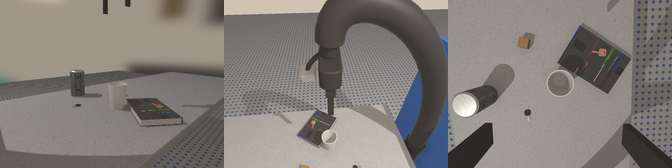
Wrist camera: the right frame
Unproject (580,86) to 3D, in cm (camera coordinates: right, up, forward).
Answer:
(6.8, -0.8, 46.6)

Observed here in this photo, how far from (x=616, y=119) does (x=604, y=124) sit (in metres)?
0.044

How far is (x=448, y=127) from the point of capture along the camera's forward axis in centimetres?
116.6

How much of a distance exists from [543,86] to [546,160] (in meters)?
0.265

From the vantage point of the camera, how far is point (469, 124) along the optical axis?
0.476m

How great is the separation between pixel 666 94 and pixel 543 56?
1.196m

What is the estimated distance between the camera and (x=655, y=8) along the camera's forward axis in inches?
42.25

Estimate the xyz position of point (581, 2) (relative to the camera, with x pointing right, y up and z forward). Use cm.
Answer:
(6.6, 25.0, 43.0)

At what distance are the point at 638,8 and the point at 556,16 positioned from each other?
37.38 inches

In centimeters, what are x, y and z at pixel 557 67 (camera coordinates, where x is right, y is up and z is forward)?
(-1.0, 5.4, 45.6)

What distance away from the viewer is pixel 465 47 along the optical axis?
1.447 ft

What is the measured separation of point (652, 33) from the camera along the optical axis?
1.099 metres

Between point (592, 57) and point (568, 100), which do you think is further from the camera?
point (568, 100)

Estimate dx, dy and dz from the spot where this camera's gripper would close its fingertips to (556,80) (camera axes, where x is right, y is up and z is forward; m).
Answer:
(-0.009, 0.053, 0.338)

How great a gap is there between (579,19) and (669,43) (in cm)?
105.4

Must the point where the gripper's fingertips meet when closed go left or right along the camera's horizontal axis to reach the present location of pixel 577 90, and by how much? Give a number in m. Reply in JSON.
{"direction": "right", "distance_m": 0.059}

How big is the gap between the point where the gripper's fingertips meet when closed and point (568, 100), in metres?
0.354

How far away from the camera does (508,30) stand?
43.7 cm

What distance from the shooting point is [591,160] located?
50.5 centimetres

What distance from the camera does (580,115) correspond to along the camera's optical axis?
480mm

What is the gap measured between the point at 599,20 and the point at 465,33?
418mm

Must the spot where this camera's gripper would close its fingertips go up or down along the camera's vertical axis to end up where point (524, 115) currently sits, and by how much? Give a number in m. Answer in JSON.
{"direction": "down", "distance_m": 0.065}

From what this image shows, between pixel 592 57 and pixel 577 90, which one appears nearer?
pixel 592 57

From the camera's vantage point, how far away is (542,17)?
0.434 metres
